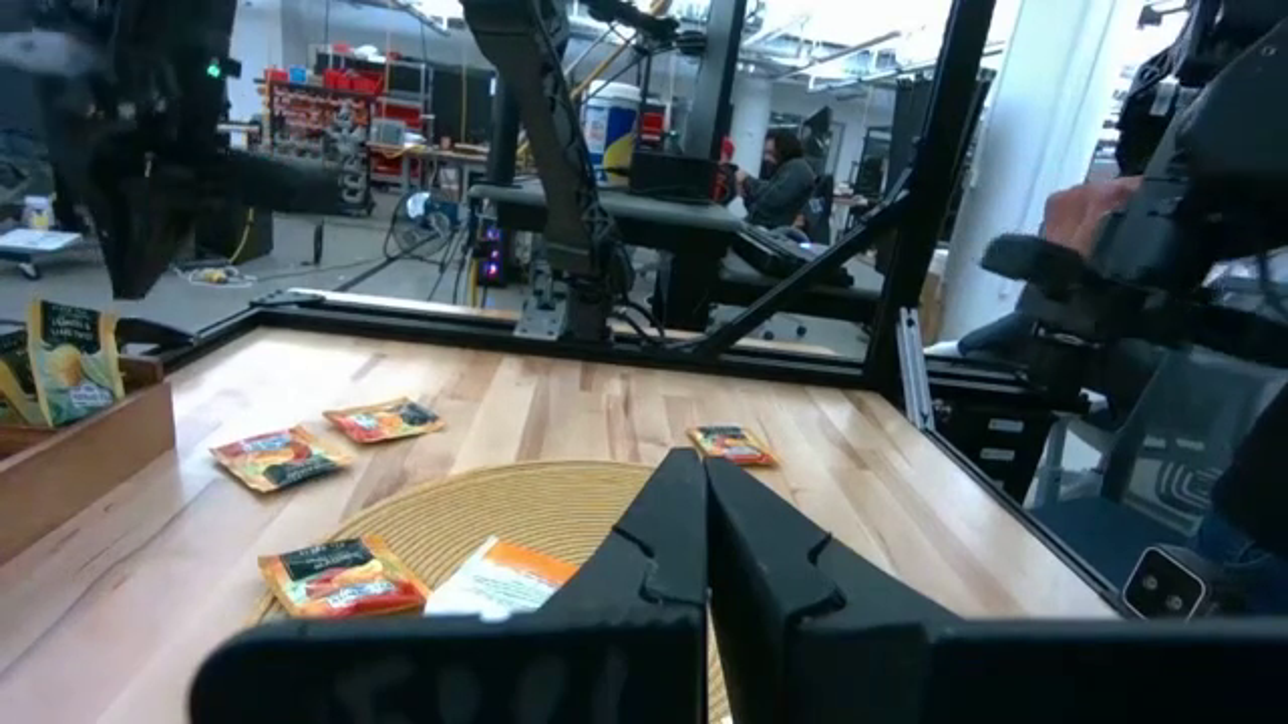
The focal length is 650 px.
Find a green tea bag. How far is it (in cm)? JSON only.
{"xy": [69, 330], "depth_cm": 42.8}
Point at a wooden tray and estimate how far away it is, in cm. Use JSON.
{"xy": [65, 463], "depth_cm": 39.4}
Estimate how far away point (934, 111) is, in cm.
72.7
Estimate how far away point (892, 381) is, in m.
0.830
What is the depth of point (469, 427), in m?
0.594
